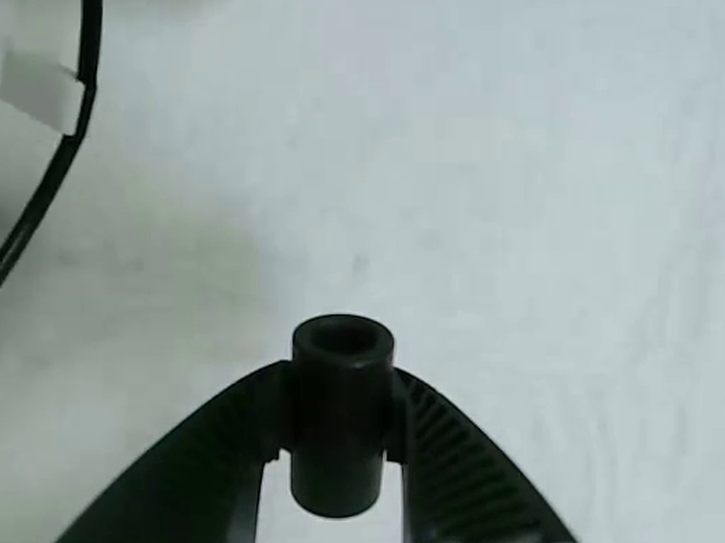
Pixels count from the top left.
**Tell me the distance between the spot at pixel (x=179, y=383) and the sleeve at pixel (x=341, y=377). [mm]**
78 mm

**Nearer to camera: the sleeve at pixel (x=341, y=377), or the spot at pixel (x=717, y=68)?**
the sleeve at pixel (x=341, y=377)

**Find the distance between the spot at pixel (x=345, y=201) and the camera. [mm]**
182 mm

**Estimate how far from the lens the spot at pixel (x=179, y=383) is. [mm]**
175 mm

**Find the real distance, not the image one, between the spot at pixel (x=345, y=201) and the spot at pixel (x=574, y=387). [mm]**
85 mm

**How far are the spot at pixel (x=193, y=99) and the spot at pixel (x=717, y=68) from each other? [mm]**
156 mm

**depth of the spot at pixel (x=60, y=435)
[mm]**
173 mm

**What is the depth value of the spot at pixel (x=193, y=99)? [mm]**
182 mm

